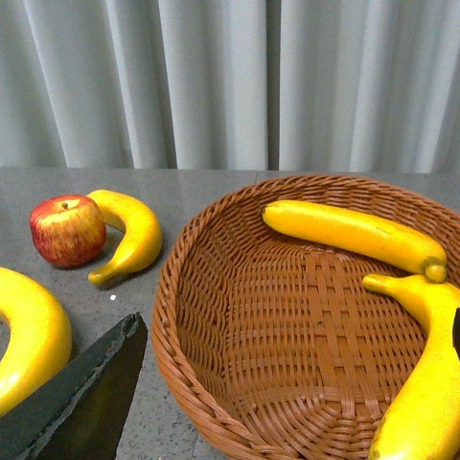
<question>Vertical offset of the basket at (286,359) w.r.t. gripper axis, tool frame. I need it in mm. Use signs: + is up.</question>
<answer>-147</answer>
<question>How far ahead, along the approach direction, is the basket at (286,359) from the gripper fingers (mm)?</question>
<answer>118</answer>
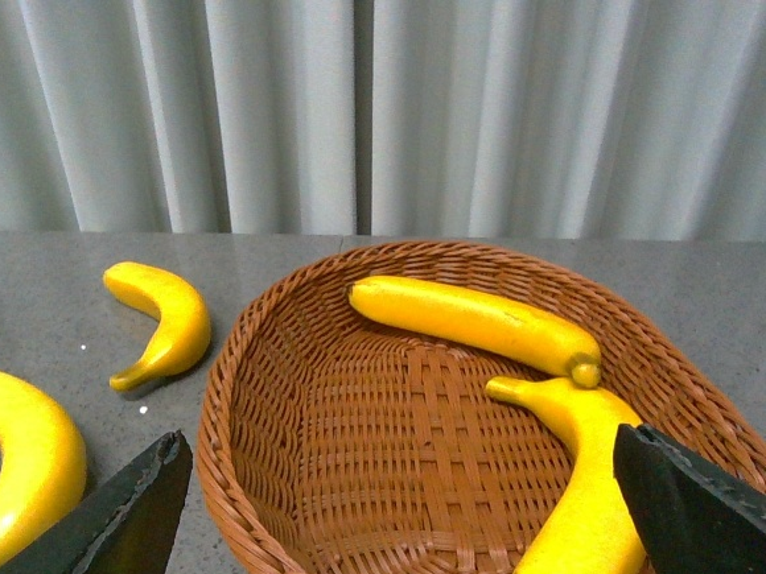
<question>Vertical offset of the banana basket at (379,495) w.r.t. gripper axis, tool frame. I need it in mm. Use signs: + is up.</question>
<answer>-148</answer>
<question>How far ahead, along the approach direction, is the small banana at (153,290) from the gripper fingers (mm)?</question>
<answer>312</answer>
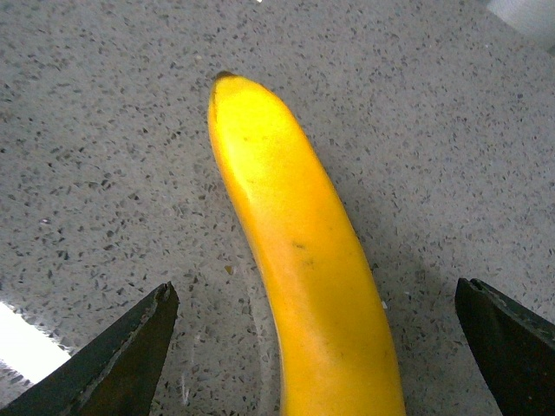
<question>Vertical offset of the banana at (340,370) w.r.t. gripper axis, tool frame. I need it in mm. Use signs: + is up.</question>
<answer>-12</answer>
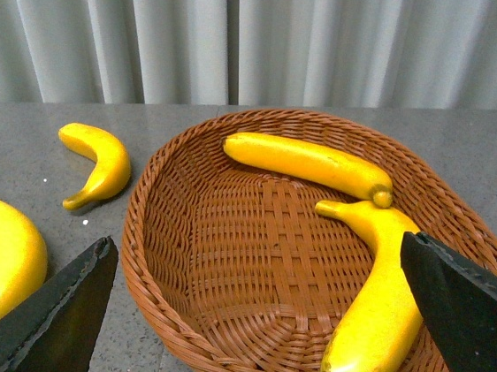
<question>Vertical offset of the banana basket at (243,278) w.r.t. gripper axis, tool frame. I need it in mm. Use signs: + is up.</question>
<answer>-147</answer>
